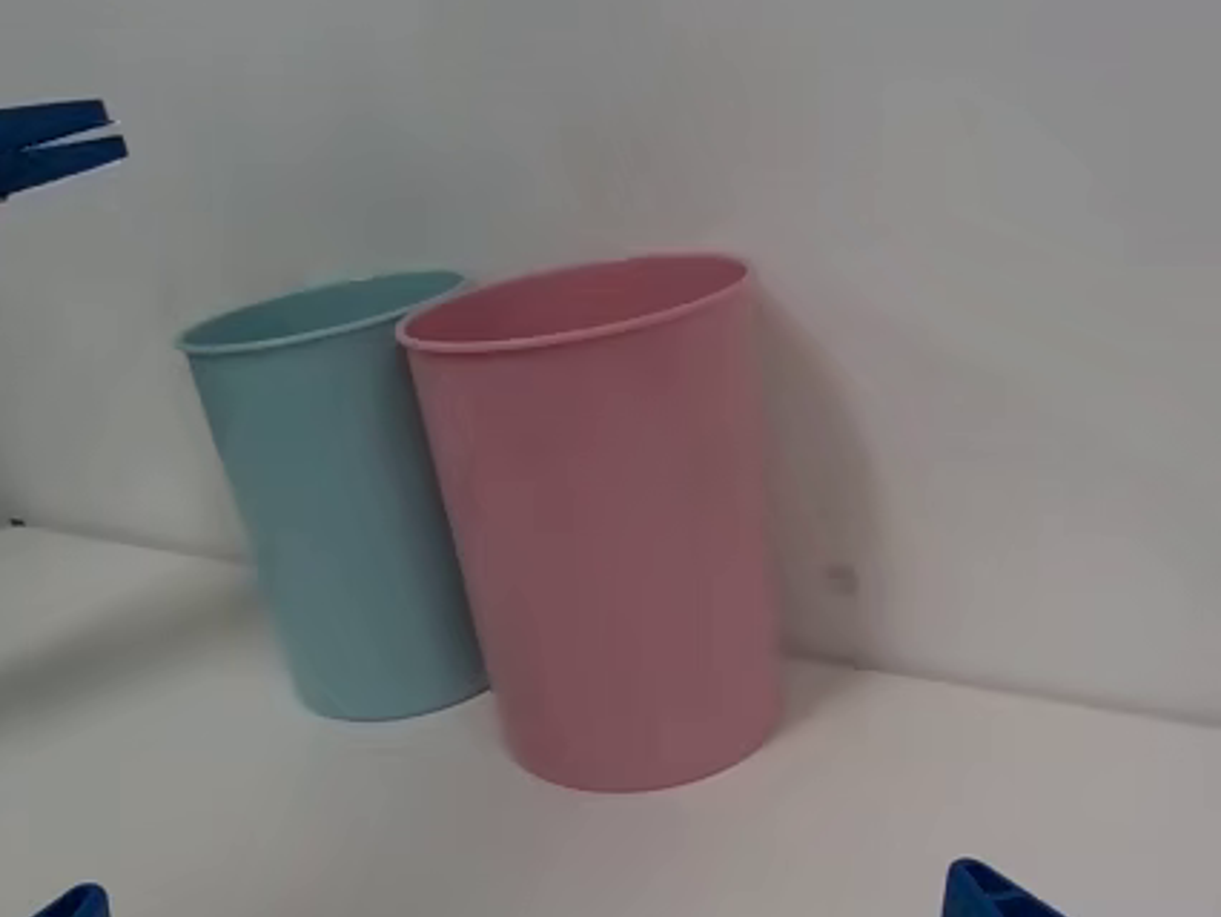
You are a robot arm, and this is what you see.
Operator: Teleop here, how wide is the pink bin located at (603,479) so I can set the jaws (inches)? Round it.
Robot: Roughly 6in.
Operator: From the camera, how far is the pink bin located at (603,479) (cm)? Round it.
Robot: Roughly 46cm.
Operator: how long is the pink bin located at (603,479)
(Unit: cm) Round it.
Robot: Roughly 27cm.
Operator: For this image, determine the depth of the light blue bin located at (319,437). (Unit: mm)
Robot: Roughly 559mm.
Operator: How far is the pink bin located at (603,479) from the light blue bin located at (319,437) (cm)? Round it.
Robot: Roughly 17cm.
